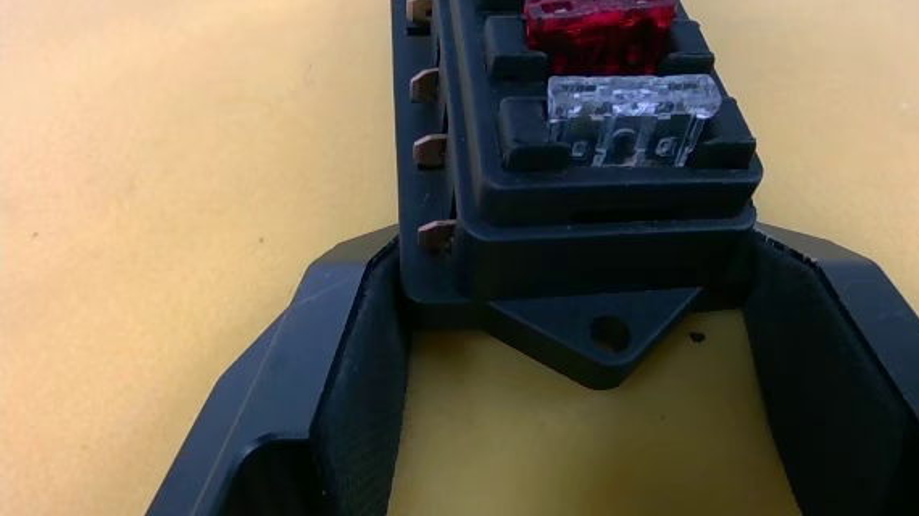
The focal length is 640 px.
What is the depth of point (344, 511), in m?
0.062
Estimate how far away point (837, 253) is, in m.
0.078
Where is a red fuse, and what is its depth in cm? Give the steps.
Position in the image: (603, 33)
Edges: (529, 42), (670, 26)
Apparent size = √((670 − 529)² + (42 − 26)²) = 142 px
Actual size ≈ 2.0 cm
Depth = focal length × actual size / apparent size = 640 × 2.0 / 142 = 9.0 cm
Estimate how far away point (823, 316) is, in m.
0.072
